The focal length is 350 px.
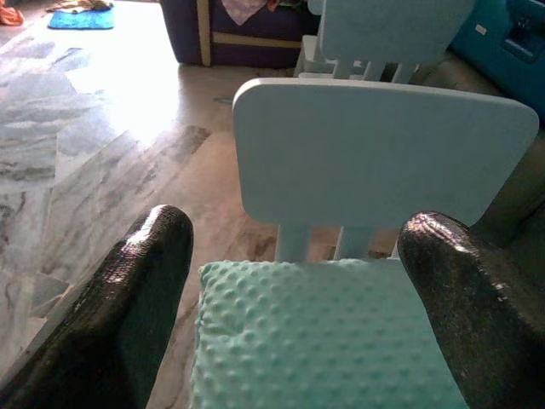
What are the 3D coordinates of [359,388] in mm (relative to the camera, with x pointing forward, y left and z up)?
(350, -84, -190)

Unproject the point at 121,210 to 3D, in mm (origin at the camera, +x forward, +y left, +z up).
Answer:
(1108, 504, -23)

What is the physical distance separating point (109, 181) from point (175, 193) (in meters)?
0.242

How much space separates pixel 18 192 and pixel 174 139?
1.832 feet

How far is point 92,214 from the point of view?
3.562 feet

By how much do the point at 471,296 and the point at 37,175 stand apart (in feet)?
4.648

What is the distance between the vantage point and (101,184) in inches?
46.44

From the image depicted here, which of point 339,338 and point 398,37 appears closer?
point 339,338

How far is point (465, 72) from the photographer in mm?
1011

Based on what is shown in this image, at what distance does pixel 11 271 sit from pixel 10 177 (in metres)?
0.408

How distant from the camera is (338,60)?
0.949 metres

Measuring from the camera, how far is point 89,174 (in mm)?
1211

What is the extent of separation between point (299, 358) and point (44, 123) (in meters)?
1.497

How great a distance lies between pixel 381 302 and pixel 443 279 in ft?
1.195

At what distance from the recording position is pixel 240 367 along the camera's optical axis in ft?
1.198

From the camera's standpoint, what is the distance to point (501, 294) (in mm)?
64

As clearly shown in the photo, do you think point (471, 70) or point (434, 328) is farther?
point (471, 70)

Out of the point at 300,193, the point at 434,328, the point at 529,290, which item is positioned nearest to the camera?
the point at 529,290

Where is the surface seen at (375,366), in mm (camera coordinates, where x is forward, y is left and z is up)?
(363, -104, -173)

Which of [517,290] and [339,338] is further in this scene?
[339,338]

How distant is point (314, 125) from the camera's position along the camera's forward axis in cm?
41.1

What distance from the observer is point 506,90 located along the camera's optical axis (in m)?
0.888

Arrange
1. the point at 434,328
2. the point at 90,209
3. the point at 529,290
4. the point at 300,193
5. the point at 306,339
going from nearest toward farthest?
the point at 529,290 < the point at 434,328 < the point at 306,339 < the point at 300,193 < the point at 90,209
